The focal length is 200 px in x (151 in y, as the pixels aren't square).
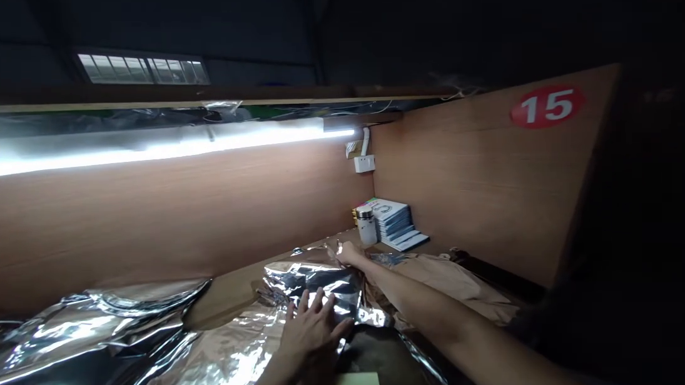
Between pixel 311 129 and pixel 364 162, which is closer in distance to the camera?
pixel 311 129

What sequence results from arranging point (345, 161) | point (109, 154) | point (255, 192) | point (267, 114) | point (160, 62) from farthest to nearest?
1. point (160, 62)
2. point (345, 161)
3. point (255, 192)
4. point (267, 114)
5. point (109, 154)

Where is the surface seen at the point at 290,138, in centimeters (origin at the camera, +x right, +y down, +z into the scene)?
(-13.2, -18.2, 47.9)

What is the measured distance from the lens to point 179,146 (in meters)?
0.366

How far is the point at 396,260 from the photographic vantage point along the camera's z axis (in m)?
0.701

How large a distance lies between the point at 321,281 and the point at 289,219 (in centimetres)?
29.6

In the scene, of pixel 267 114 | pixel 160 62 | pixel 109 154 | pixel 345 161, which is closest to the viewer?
pixel 109 154

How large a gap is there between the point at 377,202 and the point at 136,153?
77.0 cm

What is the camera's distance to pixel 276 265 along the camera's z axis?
0.578 m

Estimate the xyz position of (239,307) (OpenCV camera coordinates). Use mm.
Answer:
(-283, 418, 533)

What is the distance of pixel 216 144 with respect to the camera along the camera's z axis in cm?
39.9

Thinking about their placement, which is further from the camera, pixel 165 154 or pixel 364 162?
pixel 364 162

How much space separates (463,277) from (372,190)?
51.7 centimetres

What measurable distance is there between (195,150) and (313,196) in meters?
0.446

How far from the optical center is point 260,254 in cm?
71.5

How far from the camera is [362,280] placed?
1.867 ft

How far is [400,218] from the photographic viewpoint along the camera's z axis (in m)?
0.791

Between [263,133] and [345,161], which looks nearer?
[263,133]

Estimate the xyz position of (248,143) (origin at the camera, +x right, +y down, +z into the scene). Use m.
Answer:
(-0.218, -0.152, 0.431)

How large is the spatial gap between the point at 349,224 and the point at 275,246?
0.350 m

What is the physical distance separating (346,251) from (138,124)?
609mm

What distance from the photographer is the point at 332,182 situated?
79.3 cm

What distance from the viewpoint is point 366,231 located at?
758 mm
